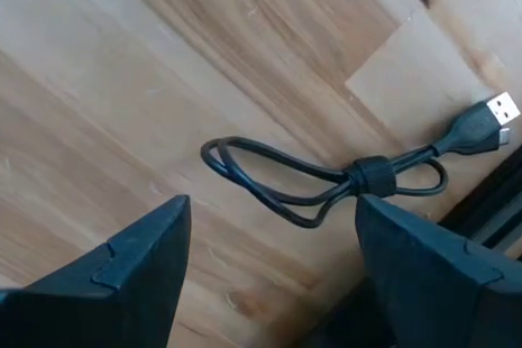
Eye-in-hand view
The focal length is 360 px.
- how long the plug seen at (476, 135) in real life
In millimetres, please.
- 42 mm
